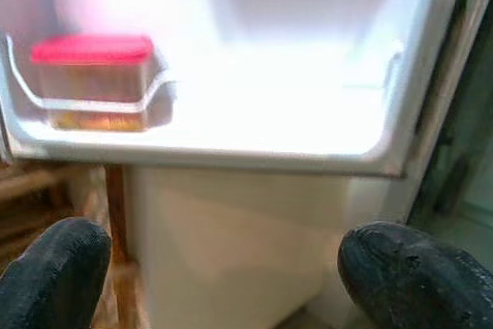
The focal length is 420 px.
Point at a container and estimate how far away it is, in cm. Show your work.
Position in the image: (101, 80)
Opposite edges: (40, 82), (165, 82)
Size in pixels = 165 − 40 = 125 px
Actual size ≈ 10.8 cm
Depth = focal length × actual size ÷ size in pixels = 420 × 10.8 ÷ 125 = 36.3 cm
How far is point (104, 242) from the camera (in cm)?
10.1
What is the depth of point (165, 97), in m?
0.38
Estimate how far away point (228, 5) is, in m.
0.34
